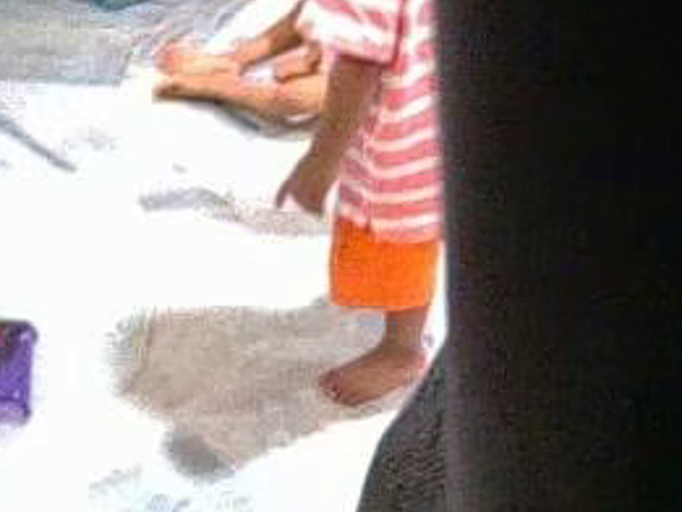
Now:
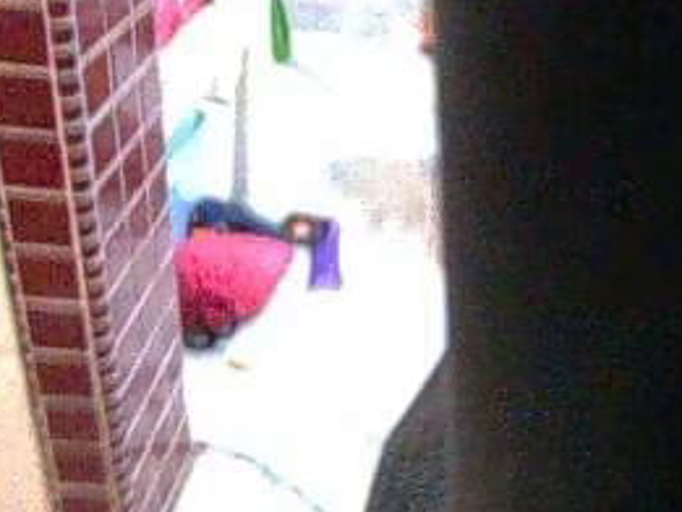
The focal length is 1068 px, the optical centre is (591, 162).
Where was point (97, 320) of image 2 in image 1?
out of view
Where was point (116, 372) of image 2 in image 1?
out of view
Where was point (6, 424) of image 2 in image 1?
out of view
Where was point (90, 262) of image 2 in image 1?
out of view
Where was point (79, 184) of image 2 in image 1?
out of view
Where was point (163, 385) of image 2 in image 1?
out of view
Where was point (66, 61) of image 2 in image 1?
out of view
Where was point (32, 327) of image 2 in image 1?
out of view
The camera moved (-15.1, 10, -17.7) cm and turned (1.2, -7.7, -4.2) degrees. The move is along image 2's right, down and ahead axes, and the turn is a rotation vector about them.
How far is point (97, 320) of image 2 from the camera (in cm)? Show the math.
In image 1: out of view, so can't triangulate
Depth by eye: about 84.7 cm
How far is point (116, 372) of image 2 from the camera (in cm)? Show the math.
In image 1: out of view, so can't triangulate
Depth by eye: about 88.6 cm
